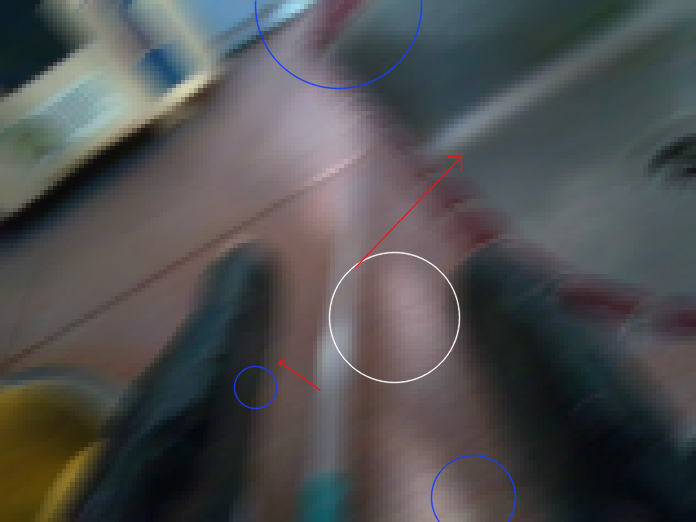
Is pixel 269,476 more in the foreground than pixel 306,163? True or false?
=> true
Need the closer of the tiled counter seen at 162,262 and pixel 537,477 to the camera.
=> pixel 537,477
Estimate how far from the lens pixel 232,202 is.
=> 7.6 inches
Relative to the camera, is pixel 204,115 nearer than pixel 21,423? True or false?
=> false
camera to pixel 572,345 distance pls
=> 2.6 inches
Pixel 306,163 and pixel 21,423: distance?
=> 5.1 inches
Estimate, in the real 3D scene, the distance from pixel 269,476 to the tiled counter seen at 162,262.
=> 4.5 inches
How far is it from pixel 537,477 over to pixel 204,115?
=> 10.1 inches
